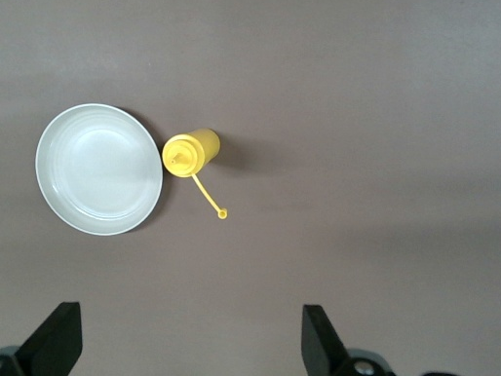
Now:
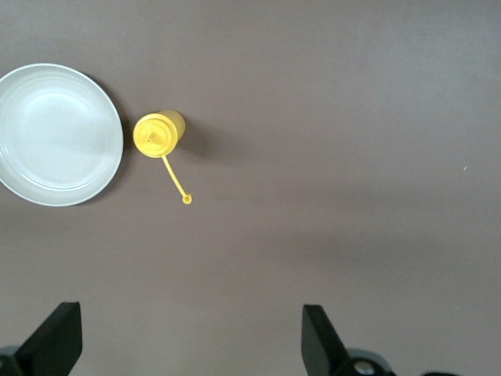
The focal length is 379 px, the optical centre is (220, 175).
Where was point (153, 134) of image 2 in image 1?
[178, 155]
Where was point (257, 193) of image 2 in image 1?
[303, 199]
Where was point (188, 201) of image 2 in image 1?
[224, 215]
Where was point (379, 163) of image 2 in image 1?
[432, 150]
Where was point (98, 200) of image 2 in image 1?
[148, 224]
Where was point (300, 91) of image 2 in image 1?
[331, 88]
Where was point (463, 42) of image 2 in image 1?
out of view
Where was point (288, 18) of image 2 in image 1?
[306, 18]
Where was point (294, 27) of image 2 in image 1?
[315, 25]
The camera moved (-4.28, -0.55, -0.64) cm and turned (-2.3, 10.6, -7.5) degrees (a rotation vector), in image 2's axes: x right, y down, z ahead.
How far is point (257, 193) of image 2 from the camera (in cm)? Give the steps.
Same point in image 1: (303, 199)
Lens distortion: small
Corrected for the turn = (303, 199) rotated by (2.3, -10.6, 7.5) degrees = (229, 189)
Shift in x = 229 - 257 = -28 px
Pixels from centre = 229 - 220 = 9 px
Depth = (focal length · move right - pixels from centre · move ahead) / shift = (379 · (-4.28) - 9 · (-0.64)) / (-28) = (-1622.12 - (-5.76)) / (-28) = -1616.36 / (-28) = 57.7 cm
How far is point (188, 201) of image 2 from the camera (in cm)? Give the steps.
Same point in image 1: (224, 215)
Lens distortion: small
Corrected for the turn = (224, 215) rotated by (2.3, -10.6, 7.5) degrees = (149, 196)
Shift in x = 149 - 188 = -39 px
Pixels from centre = 149 - 220 = -71 px
Depth = (focal length · move right - pixels from centre · move ahead) / shift = (379 · (-4.28) - (-71) · (-0.64)) / (-39) = (-1622.12 - 45.44) / (-39) = -1667.56 / (-39) = 42.8 cm
